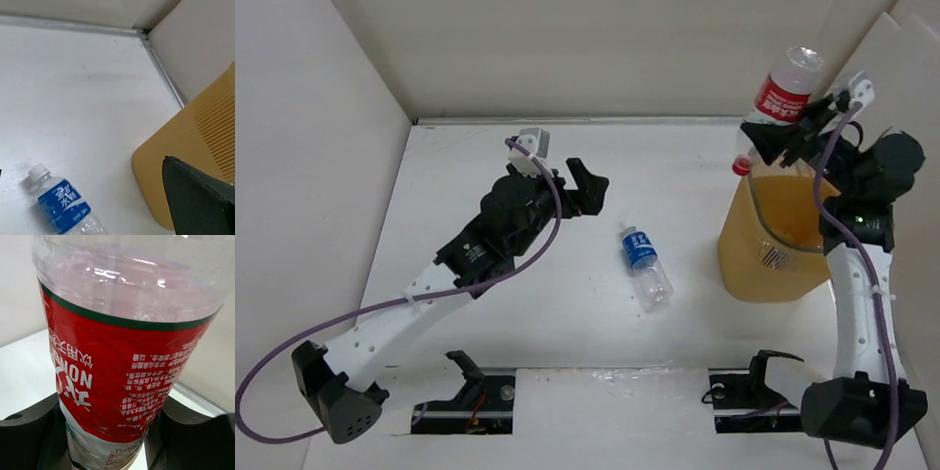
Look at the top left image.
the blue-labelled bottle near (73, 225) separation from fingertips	0.295 meters
